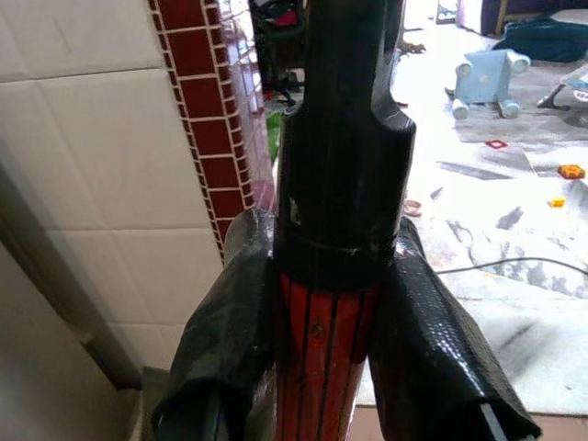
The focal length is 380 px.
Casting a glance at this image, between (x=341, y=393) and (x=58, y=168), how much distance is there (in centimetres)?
56.3

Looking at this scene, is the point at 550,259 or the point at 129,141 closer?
the point at 129,141

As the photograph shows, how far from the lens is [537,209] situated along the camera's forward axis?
1.261 metres

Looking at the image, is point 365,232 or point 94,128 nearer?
point 365,232

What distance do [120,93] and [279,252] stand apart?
0.432 metres

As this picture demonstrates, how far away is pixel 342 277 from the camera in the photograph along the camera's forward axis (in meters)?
0.065

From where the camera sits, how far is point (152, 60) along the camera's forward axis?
1.281 feet

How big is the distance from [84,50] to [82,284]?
1.375 ft

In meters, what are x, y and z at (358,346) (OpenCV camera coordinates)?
(0.012, 0.025, 0.075)

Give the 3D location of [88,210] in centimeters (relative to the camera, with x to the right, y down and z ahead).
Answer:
(-30.7, -1.3, 55.1)

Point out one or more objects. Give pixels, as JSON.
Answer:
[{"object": "black cap", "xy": [342, 184]}]

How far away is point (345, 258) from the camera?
0.064 metres

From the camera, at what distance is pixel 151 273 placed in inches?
23.91

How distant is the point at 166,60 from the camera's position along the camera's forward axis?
15.15 inches

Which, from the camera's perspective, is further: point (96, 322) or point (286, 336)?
point (96, 322)

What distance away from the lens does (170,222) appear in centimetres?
52.5

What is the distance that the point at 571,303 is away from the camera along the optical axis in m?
0.953

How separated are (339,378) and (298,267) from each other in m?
0.029
